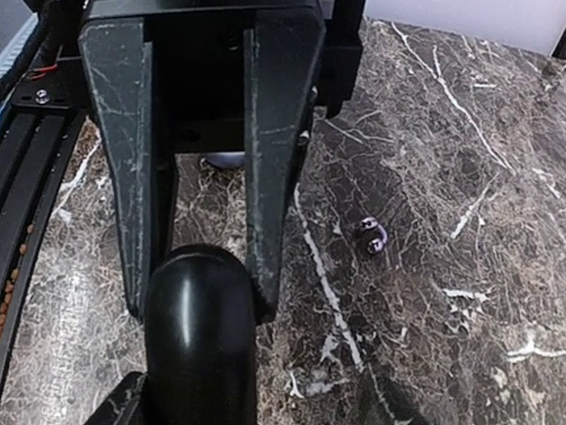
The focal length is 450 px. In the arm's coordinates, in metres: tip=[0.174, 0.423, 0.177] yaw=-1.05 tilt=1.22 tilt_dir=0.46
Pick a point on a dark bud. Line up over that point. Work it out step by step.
Dark bud: at (373, 233)
Spot straight below the gripper: (255, 394)
Offset right in the image ≈ 0.115 m
Offset up in the image ≈ 0.166 m
Image right, in the arm's axes = (cos(yaw), sin(yaw)) = (cos(-1.05), sin(-1.05)) = (0.498, -0.867)
Image up, in the arm's axes = (-sin(yaw), cos(yaw)) = (0.867, 0.498)
Move = offset right · image right + offset up · image up = 0.115 · (0.498, -0.867) + 0.166 · (0.867, 0.498) = (0.201, -0.017) m
Target = tip + move = (0.174, 0.423) + (0.201, -0.017) = (0.375, 0.406) m
Length of the move = √(0.201² + (-0.017)²) = 0.202 m
Lined up already (within 0.02 m)? 0.202 ≥ 0.02, so no
